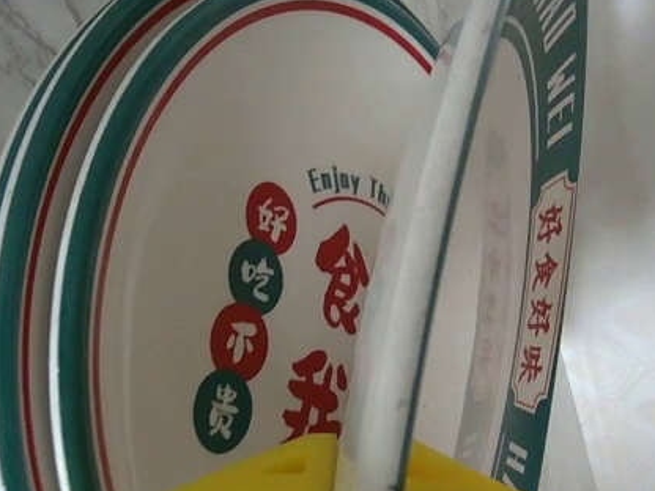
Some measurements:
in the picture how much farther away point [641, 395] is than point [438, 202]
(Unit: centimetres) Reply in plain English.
by 28.5 cm
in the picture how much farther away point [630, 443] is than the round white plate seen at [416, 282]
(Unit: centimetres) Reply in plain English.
by 30.5 cm
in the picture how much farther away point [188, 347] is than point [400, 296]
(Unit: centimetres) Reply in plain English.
by 5.7 cm
